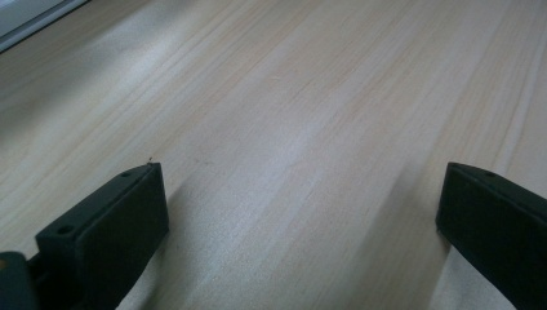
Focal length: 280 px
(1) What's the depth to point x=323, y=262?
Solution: I'd say 3.6 inches.
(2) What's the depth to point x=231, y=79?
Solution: I'd say 4.9 inches.
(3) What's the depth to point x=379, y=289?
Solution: I'd say 3.4 inches.
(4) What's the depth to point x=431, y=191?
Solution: I'd say 4.0 inches.
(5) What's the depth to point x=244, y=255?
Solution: I'd say 3.6 inches.
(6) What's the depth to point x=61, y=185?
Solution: I'd say 4.0 inches.
